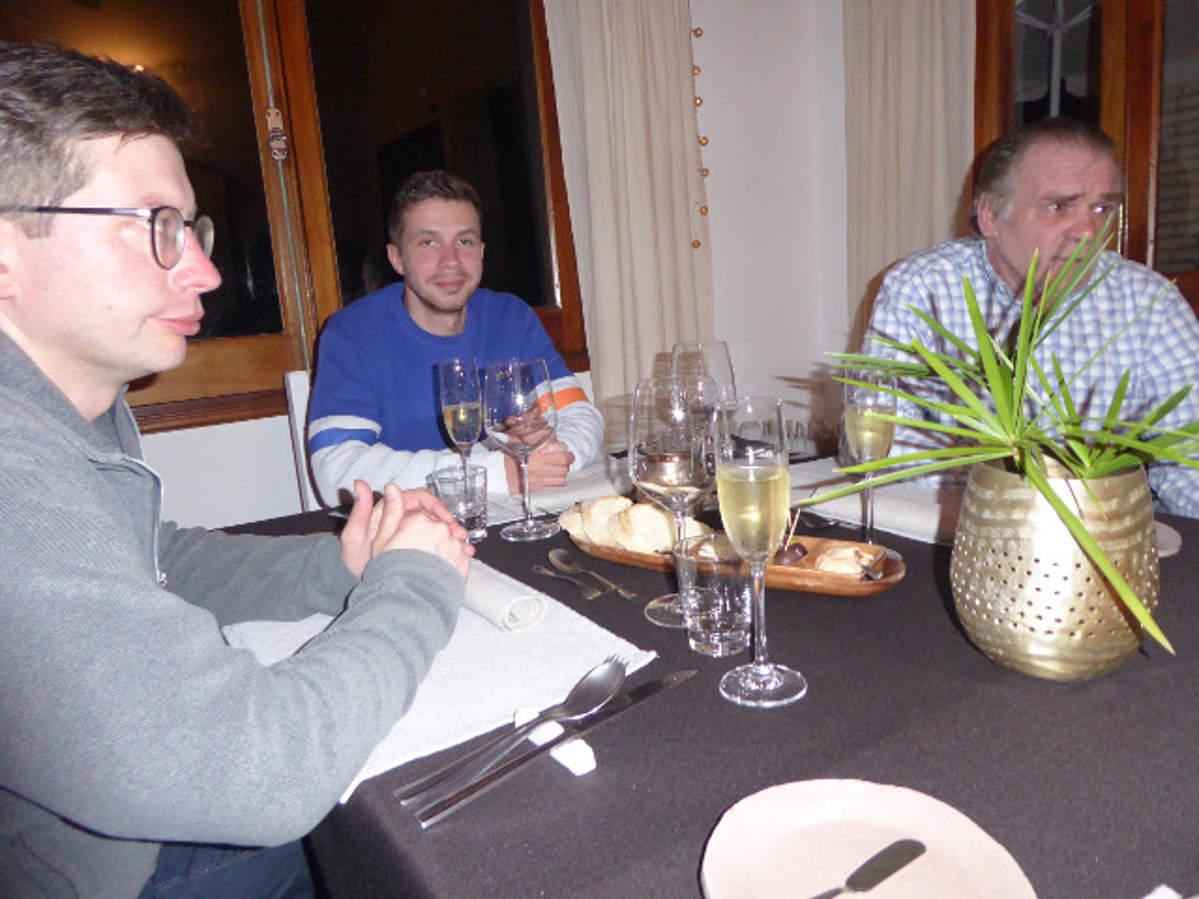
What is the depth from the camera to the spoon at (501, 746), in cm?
58.4
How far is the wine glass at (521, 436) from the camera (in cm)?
108.2
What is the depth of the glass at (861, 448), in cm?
89.0
